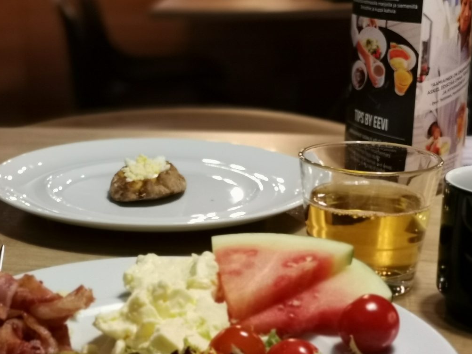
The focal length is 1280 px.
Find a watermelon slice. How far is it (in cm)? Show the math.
Pixel: (320, 303)
Edges: (256, 332), (378, 277)
Span in pixels = √((378 - 256)² + (332 - 277)²) = 134 px
Real span ≈ 7.2 cm
Distance = focal length × real span / span in pixels = 1280 × 7.2 / 134 = 68.8 cm
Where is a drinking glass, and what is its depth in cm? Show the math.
Pixel: (372, 201)
Edges: (321, 143), (419, 256)
Span in pixels = √((419 - 321)² + (256 - 143)²) = 150 px
Real span ≈ 8.9 cm
Distance = focal length × real span / span in pixels = 1280 × 8.9 / 150 = 75.9 cm
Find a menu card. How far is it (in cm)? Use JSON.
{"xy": [413, 37], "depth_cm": 81.9}
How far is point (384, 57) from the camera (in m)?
0.84
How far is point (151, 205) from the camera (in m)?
0.89
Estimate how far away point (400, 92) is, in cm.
83.7
